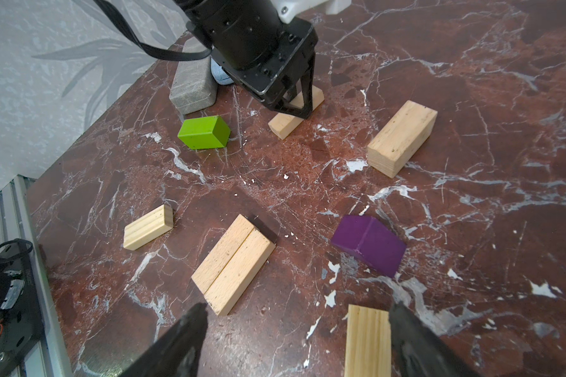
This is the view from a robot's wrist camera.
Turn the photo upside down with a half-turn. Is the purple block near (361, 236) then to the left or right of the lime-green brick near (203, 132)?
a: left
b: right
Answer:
a
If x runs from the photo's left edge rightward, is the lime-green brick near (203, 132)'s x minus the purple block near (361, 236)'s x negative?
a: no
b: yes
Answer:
b
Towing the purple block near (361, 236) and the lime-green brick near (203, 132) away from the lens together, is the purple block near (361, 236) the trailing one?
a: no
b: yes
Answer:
b
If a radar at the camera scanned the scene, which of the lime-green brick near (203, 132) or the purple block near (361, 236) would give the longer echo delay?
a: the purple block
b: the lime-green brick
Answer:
b
